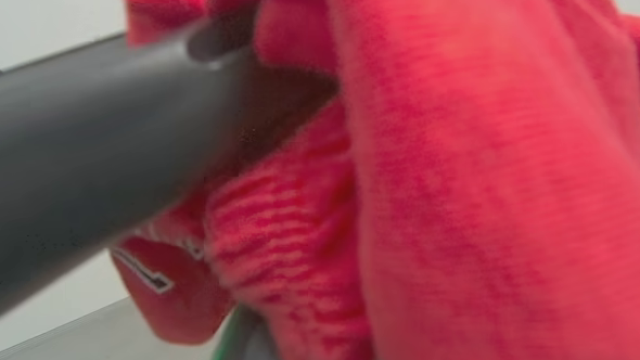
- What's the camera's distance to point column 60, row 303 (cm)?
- The depth is 80.7 cm.
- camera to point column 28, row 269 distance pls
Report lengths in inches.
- 2.6 in or so.
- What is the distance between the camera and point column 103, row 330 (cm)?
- About 85.9 cm.
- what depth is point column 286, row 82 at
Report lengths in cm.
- I'd estimate 7.4 cm.
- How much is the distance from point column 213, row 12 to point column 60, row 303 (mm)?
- It's about 855 mm.
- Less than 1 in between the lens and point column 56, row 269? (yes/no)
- No.
